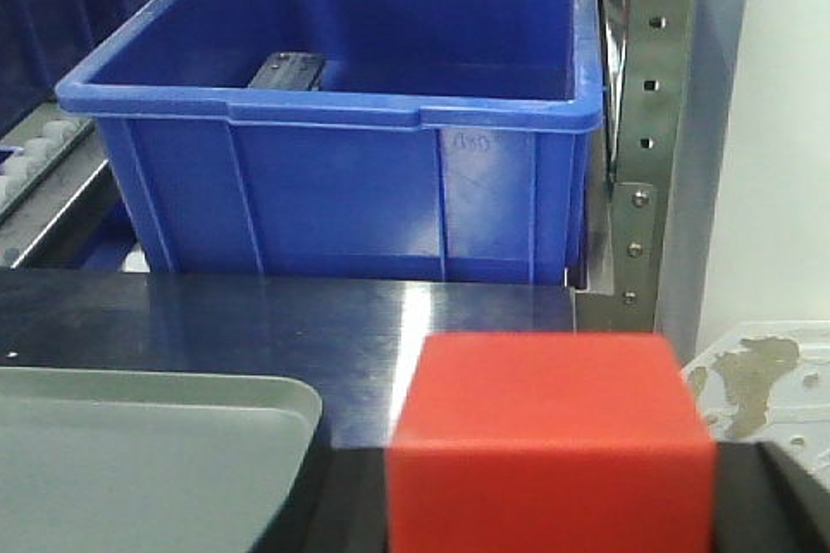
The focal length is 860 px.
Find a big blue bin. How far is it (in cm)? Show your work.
Position in the image: (433, 162)
Edge pixels: (61, 82), (601, 100)
Span in the image = sqrt((601 - 61)^2 + (100 - 82)^2) = 540 px
Real span ≈ 34.5 cm
Distance = focal length * real span / span in the image = 860 * 34.5 / 540 = 54.9 cm
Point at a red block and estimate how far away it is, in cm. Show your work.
Position in the image: (551, 462)
Edge pixels: (391, 523), (710, 523)
Span in the image = 710 - 391 = 319 px
Real span ≈ 3.3 cm
Distance = focal length * real span / span in the image = 860 * 3.3 / 319 = 8.9 cm
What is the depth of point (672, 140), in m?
0.689
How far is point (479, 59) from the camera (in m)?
0.976
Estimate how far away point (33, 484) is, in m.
0.416
